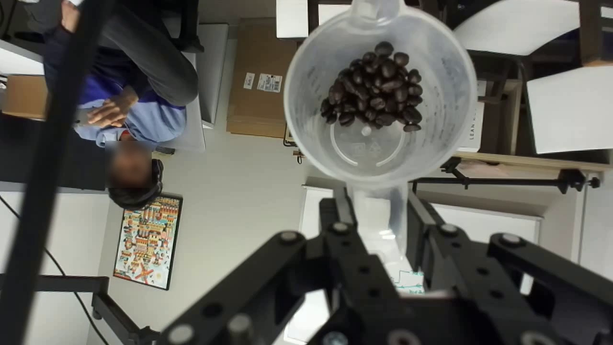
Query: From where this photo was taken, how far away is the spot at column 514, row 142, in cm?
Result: 176.7 cm
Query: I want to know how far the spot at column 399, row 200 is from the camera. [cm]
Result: 15.7 cm
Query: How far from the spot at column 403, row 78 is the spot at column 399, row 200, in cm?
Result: 5.5 cm
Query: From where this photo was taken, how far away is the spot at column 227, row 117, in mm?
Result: 2334 mm
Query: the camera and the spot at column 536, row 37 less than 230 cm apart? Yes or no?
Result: Yes
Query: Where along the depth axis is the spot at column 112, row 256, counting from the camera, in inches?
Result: 105.0 in
